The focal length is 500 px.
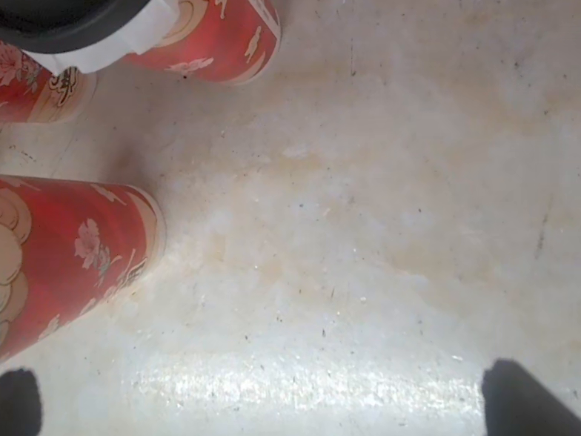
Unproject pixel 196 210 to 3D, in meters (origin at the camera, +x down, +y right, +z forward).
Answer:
(-0.006, -0.060, 0.317)

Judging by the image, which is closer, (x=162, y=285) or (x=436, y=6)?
(x=436, y=6)

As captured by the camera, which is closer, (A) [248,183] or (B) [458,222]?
(B) [458,222]

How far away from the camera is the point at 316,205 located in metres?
0.301

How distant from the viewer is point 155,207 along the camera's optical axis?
1.042 ft

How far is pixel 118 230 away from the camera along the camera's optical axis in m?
0.265

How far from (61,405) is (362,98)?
273mm

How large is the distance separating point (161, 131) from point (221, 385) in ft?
0.499

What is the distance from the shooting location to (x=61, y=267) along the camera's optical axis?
215mm

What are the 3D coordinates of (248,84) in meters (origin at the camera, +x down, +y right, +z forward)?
(-0.079, -0.027, 0.304)

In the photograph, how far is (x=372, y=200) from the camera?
29.4 cm

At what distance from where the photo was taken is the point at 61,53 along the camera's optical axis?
0.468 feet

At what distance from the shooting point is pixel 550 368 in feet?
0.933

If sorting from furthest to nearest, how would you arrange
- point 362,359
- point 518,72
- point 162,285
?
point 162,285
point 362,359
point 518,72

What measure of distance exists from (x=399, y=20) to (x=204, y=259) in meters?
0.180

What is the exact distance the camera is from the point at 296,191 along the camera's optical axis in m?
0.303

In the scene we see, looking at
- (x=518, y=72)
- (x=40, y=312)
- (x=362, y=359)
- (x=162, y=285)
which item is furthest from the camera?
(x=162, y=285)

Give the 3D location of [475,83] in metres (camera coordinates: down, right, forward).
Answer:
(-0.071, 0.103, 0.278)

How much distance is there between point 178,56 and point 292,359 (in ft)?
0.597

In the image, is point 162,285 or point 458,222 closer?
point 458,222

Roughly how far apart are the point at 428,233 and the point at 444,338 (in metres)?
0.053

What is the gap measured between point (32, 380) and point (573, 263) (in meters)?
0.265

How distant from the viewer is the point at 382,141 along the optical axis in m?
0.290
